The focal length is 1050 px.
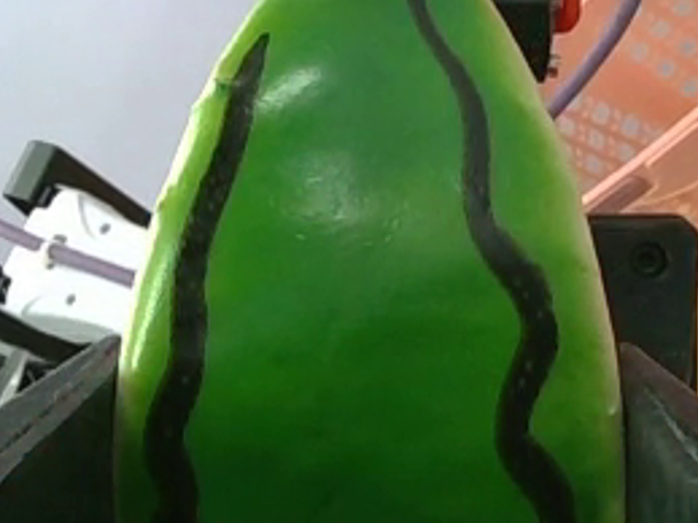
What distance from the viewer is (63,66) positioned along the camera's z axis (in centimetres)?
86.5

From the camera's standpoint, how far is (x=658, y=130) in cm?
71.5

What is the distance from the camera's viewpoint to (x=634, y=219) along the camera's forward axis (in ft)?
0.695

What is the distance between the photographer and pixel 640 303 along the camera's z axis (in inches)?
8.07

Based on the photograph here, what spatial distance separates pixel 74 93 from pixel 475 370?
2.653 feet

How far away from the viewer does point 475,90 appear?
0.129 m

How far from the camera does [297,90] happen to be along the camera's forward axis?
0.426 ft

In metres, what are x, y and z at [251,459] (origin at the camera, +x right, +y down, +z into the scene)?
(-0.011, 0.023, 0.125)

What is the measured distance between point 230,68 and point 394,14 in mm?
23

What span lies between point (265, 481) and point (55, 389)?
2.7 cm

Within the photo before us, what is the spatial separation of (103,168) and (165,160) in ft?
0.176

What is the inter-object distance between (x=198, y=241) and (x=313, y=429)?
0.026 m

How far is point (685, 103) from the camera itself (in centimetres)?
70.3

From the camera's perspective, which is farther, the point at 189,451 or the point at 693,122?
the point at 693,122

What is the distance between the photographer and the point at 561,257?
0.123 meters

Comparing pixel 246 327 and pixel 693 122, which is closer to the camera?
pixel 246 327

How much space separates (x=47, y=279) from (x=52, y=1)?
442 millimetres

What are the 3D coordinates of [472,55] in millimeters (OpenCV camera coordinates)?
(16, -26, 132)

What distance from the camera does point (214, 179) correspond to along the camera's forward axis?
0.129 m

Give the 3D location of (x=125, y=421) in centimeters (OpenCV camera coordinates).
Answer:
(-2.7, 2.0, 13.1)
